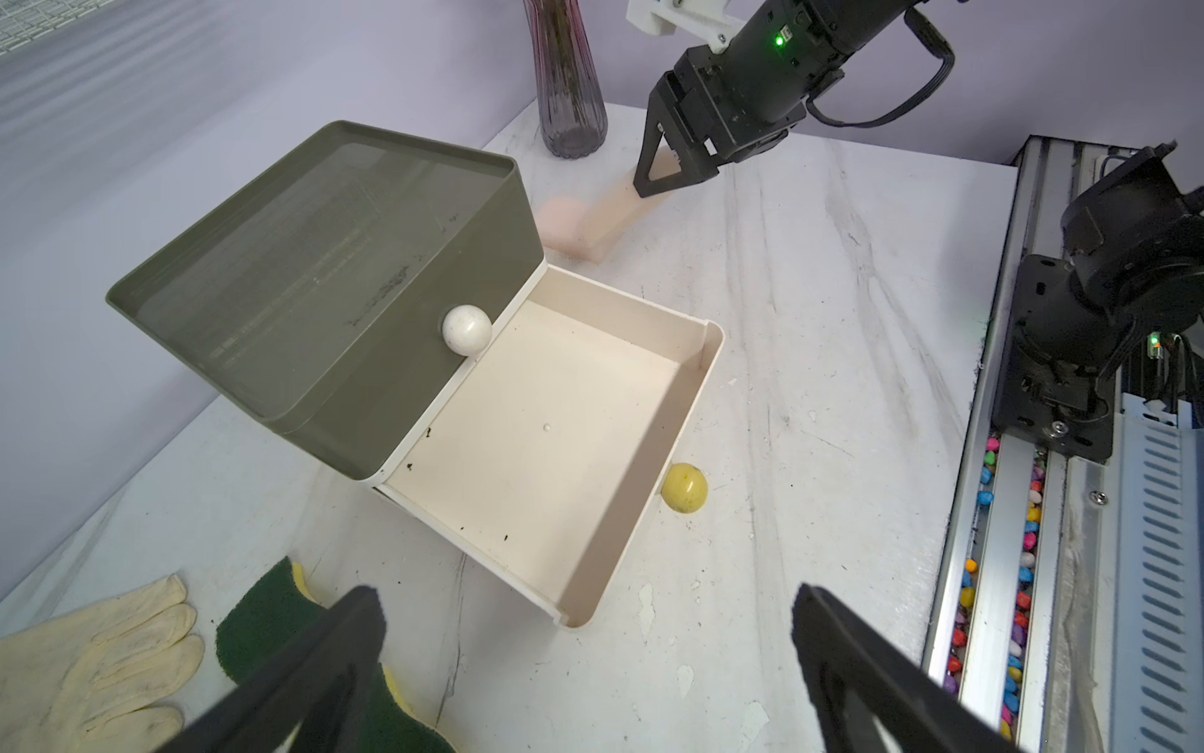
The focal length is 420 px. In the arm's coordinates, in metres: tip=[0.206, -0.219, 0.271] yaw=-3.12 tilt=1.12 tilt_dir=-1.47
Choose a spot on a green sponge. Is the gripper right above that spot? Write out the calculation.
Green sponge: pixel (278, 607)
Going straight down, the gripper lands at: (653, 675)
Error right in the picture ≈ -0.297 m
Error up in the picture ≈ 0.044 m
Picture right, in the arm's axes = (cos(yaw), sin(yaw)) = (cos(-3.12), sin(-3.12)) = (-1.000, -0.022)
Picture up, in the arm's axes = (-sin(yaw), cos(yaw)) = (0.022, -1.000)
Move = error right * picture right + error up * picture up = -0.297 * (-1.000, -0.022) + 0.044 * (0.022, -1.000) = (0.298, -0.037) m
Goal = tip + move = (0.206, -0.219) + (0.298, -0.037) = (0.504, -0.256) m
Length of the move = sqrt(0.298^2 + (-0.037)^2) = 0.300 m
Lined up (within 0.02 m)? 0.300 >= 0.02, so no
